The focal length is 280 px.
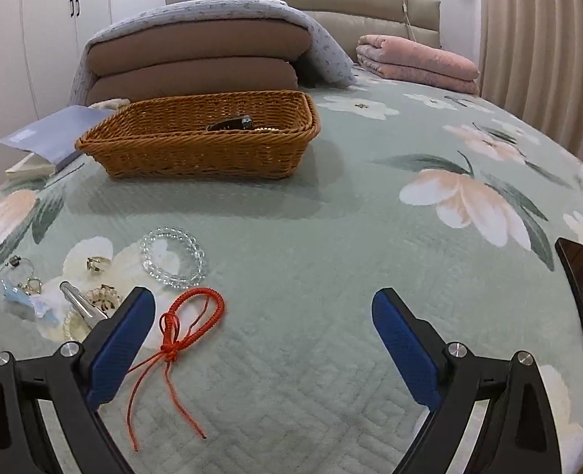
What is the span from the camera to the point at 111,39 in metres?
0.497

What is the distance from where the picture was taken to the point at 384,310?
10.4 cm

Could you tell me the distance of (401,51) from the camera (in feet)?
3.399

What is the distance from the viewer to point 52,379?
0.045 m

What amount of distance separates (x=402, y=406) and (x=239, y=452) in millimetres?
89

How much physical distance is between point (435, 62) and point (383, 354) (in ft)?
4.779

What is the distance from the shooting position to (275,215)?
0.253 metres

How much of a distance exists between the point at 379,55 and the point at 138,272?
138.8cm

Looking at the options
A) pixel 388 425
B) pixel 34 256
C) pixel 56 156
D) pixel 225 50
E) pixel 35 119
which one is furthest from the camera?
pixel 35 119

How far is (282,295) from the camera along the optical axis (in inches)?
7.34

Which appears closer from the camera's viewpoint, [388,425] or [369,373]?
[388,425]

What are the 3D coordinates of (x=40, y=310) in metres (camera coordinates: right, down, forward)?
(-0.193, 0.064, 0.146)

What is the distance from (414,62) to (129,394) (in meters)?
1.500

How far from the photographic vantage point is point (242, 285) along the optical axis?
191mm

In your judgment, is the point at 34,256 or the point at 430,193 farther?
the point at 430,193

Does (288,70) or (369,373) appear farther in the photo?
(288,70)

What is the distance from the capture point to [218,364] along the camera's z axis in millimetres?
144

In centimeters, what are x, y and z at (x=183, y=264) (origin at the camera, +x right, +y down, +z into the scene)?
(-8.3, 2.2, 20.2)

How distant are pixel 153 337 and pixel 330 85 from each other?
86.3 centimetres

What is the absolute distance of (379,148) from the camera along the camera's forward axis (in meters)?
0.390

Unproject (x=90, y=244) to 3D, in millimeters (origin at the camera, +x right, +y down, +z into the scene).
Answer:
(-183, 11, 208)

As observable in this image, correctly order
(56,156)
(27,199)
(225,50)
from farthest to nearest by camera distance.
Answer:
1. (225,50)
2. (56,156)
3. (27,199)

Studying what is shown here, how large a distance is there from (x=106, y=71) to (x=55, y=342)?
0.783 meters
